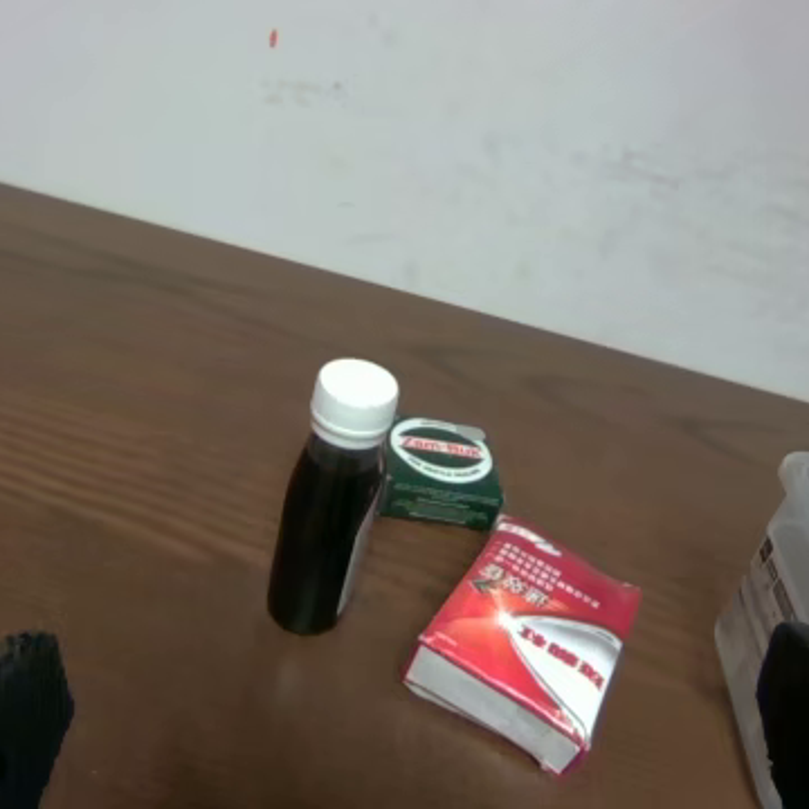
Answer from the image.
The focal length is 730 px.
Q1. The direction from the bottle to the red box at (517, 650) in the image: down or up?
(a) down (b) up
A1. a

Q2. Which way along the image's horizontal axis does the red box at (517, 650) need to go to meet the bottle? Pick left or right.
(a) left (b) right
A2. a

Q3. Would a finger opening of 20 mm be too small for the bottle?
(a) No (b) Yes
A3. b

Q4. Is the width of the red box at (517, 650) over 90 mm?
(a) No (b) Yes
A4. a

